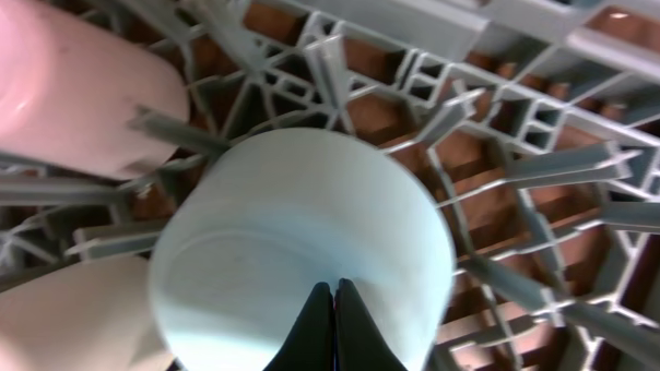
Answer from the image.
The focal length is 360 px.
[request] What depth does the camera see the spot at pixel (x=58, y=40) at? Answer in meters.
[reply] 0.126m
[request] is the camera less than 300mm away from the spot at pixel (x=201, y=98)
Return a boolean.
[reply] true
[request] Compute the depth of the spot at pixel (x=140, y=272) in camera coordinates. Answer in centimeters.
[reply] 18.4cm
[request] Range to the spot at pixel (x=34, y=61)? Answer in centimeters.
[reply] 11.9cm
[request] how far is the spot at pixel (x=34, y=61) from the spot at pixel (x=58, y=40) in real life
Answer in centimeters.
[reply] 1.2cm
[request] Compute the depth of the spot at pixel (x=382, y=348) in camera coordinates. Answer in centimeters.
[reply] 6.1cm
